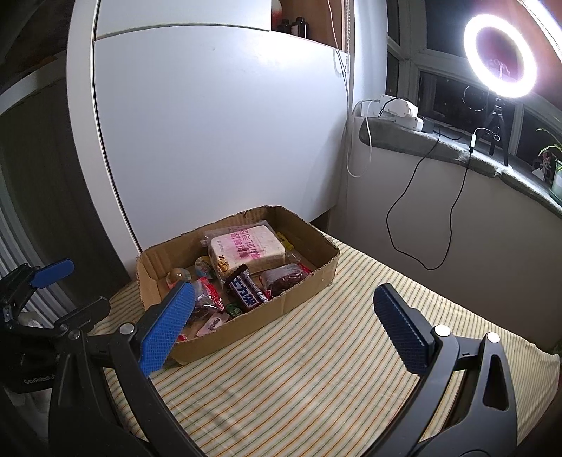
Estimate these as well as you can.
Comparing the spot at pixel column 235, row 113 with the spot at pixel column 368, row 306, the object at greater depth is the spot at pixel column 235, row 113.
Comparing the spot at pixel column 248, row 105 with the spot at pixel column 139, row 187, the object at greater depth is the spot at pixel column 248, row 105.
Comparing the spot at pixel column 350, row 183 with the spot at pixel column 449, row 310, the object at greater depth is the spot at pixel column 350, row 183.
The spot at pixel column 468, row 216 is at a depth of 42.0 cm.
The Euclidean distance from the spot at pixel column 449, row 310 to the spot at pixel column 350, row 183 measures 49.5 cm.
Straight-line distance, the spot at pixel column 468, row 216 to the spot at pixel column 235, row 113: 60.9 cm.
